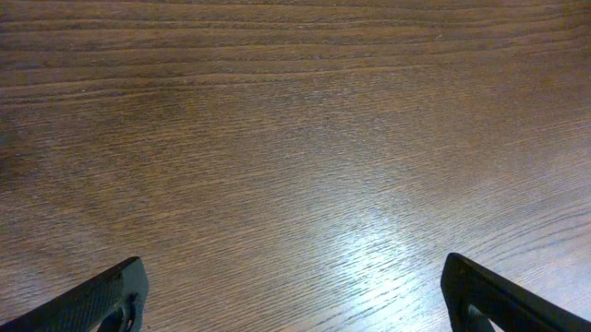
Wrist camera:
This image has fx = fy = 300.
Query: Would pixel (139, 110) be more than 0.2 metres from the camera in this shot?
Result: no
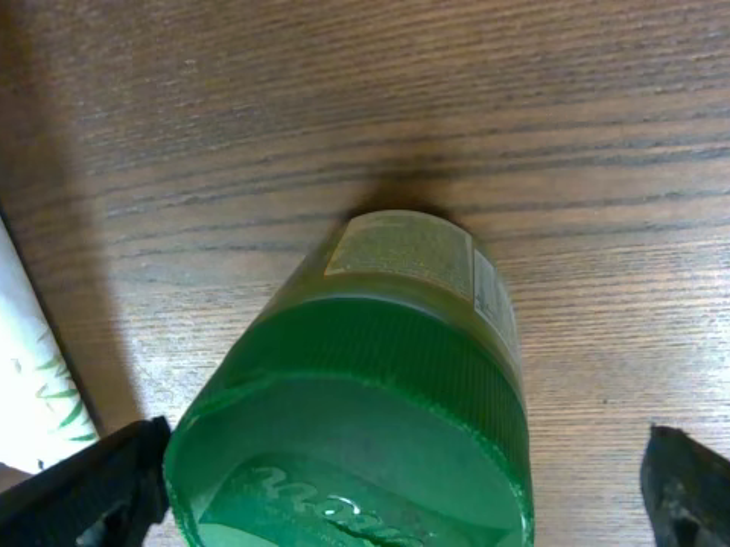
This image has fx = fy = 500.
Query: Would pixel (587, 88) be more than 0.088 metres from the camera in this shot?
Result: yes
